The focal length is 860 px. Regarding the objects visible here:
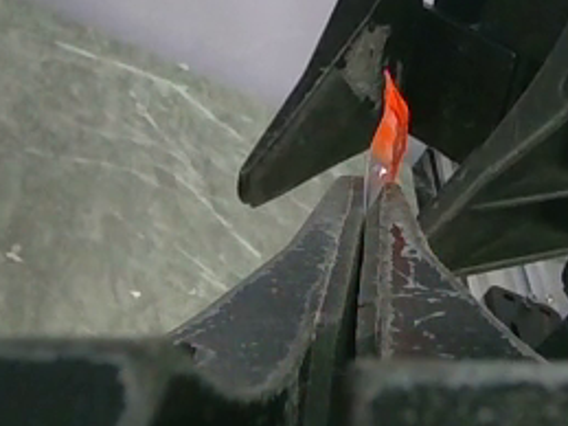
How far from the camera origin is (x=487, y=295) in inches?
25.67

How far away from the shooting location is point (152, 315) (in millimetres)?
498

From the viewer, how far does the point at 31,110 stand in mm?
577

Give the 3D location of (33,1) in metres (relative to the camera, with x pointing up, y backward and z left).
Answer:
(0.175, -0.722, 0.204)

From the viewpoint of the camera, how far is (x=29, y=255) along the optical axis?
1.604ft

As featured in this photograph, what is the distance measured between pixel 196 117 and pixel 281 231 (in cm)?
12.0

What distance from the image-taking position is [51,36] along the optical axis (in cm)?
65.1

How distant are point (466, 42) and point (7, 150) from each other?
0.343 meters

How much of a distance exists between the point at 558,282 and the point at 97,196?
388 millimetres

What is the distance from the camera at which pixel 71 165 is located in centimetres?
55.7

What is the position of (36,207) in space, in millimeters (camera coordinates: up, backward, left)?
(5, -517, 139)

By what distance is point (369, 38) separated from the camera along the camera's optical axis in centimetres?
27.1

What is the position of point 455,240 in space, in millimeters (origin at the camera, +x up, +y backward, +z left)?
(-8, -243, -49)

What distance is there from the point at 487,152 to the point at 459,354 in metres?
0.164

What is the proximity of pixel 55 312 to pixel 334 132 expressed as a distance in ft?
0.789

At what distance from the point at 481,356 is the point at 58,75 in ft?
1.897

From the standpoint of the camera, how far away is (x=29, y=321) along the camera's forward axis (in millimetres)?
457

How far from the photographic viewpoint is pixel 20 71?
23.69 inches
